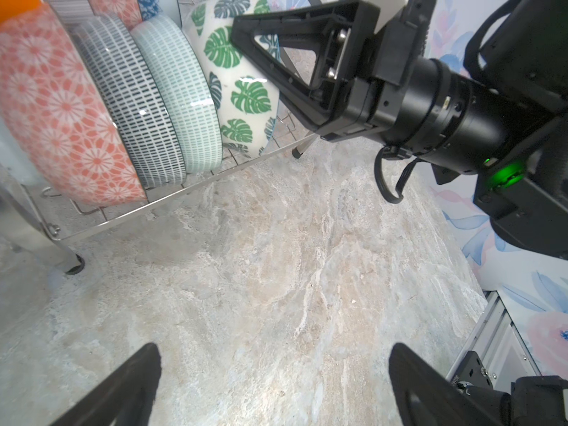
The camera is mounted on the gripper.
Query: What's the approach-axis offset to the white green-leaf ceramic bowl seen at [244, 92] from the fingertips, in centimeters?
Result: 12.3 cm
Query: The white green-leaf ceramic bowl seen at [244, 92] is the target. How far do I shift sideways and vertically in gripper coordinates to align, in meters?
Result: left: 0.021 m, then up: 0.086 m
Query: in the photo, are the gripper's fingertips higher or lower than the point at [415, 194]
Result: lower
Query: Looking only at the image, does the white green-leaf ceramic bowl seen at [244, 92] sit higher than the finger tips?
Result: yes
